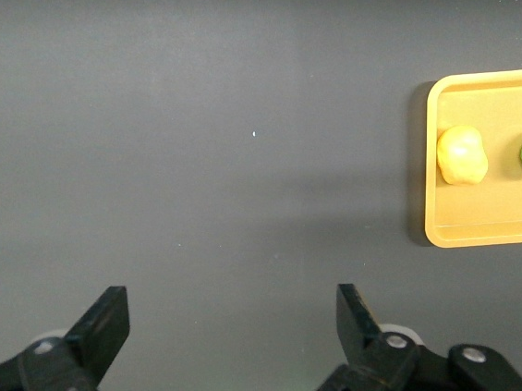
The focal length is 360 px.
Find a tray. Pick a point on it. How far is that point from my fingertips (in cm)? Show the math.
Where the fingertips would meet: pixel (233, 308), depth ≈ 16.4 cm
Tray: pixel (503, 210), depth ≈ 57.3 cm
Ahead = object depth − fingertip depth = 57.3 − 16.4 = 40.9 cm
Right of the fingertips ≈ 40.9 cm
Down from the fingertips ≈ -0.2 cm
Distance = √(ahead² + right² + down²) = √(40.9² + 40.9² + (-0.2)²) = 57.8 cm
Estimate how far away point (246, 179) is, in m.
0.568
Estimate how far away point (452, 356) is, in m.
0.099
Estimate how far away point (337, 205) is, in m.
0.575
